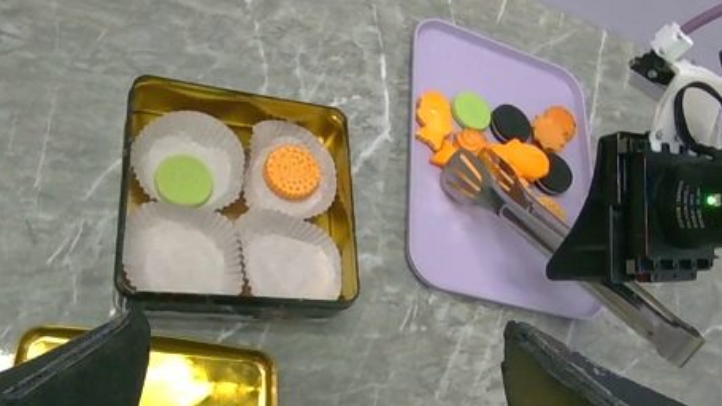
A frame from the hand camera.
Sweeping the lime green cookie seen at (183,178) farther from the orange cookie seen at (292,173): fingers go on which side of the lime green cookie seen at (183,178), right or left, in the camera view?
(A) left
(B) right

(B)

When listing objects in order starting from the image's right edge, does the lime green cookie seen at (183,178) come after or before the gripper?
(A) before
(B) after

(B)

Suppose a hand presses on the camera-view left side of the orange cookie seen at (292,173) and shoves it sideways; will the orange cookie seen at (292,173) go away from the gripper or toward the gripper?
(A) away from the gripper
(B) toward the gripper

(B)

